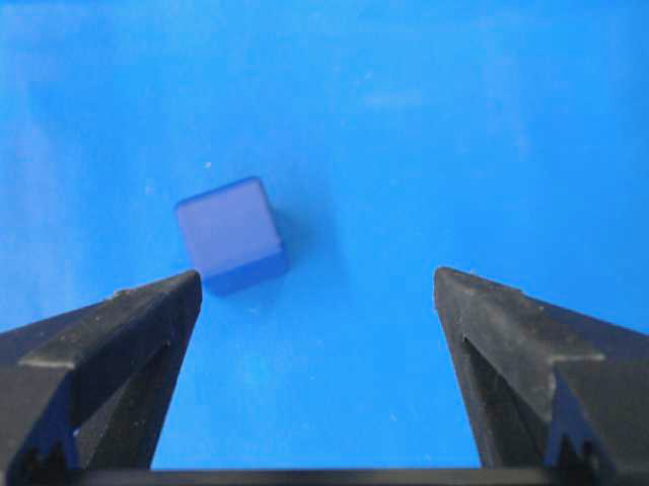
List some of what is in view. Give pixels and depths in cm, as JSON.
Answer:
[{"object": "block", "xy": [231, 235], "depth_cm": 27.7}]

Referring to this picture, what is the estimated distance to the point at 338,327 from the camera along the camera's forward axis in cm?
31.8

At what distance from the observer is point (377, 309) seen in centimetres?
32.0

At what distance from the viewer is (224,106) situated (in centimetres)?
34.2

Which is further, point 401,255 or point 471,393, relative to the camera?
point 401,255

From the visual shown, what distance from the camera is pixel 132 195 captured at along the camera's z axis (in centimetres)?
33.1

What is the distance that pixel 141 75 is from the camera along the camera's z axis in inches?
13.62

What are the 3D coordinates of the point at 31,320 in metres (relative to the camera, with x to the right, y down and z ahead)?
(-0.138, 0.033, 0.316)

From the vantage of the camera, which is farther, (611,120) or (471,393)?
(611,120)

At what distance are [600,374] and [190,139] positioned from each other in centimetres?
28.4

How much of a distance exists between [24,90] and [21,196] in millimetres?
59

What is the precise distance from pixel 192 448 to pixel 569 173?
0.23 m

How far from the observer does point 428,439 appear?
30.7 centimetres

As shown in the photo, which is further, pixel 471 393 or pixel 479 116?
pixel 479 116

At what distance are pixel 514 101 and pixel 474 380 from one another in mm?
244

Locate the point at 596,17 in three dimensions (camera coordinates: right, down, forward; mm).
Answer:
(145, -123, 346)

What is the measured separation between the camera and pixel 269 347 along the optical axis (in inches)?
12.42

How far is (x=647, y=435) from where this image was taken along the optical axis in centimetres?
7.8
